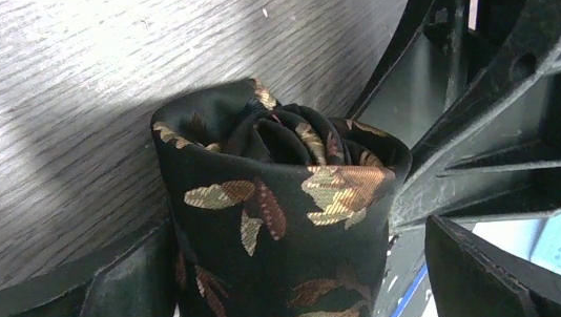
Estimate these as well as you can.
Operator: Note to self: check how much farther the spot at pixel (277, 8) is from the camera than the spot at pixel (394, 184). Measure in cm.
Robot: ~4.9 cm
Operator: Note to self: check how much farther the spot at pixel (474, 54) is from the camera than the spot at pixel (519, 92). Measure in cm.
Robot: ~5.6 cm
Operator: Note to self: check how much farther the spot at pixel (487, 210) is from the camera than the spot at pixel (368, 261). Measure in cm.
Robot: ~5.4 cm
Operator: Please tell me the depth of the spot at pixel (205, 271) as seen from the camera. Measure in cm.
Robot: ~11.3 cm
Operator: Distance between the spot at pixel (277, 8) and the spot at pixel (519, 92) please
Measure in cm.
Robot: ~8.9 cm
